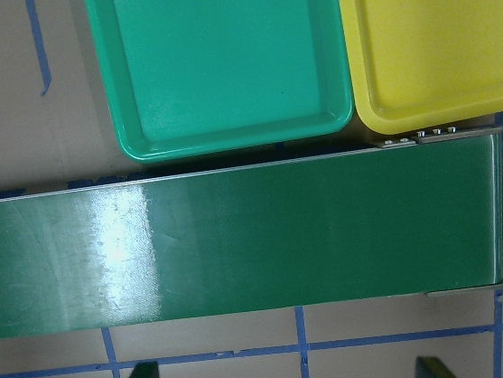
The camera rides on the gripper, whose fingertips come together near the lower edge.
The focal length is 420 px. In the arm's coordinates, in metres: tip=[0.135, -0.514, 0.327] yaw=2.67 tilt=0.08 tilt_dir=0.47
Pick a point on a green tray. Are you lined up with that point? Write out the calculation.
Green tray: pixel (210, 76)
Spot straight below the gripper: (278, 228)
Offset right in the picture ≈ -0.069 m
Offset up in the picture ≈ 0.155 m
Picture right, in the arm's axes = (cos(yaw), sin(yaw)) = (cos(2.67), sin(2.67)) = (-0.891, 0.454)
Picture up, in the arm's axes = (-sin(yaw), cos(yaw)) = (-0.454, -0.891)
Move = offset right * picture right + offset up * picture up = -0.069 * (-0.891, 0.454) + 0.155 * (-0.454, -0.891) = (-0.009, -0.169) m
Target = tip + move = (0.135, -0.514) + (-0.009, -0.169) = (0.126, -0.683) m
Distance to move = sqrt((-0.009)^2 + (-0.169)^2) = 0.169 m
Lined up (within 0.02 m)? 0.169 >= 0.02, so no
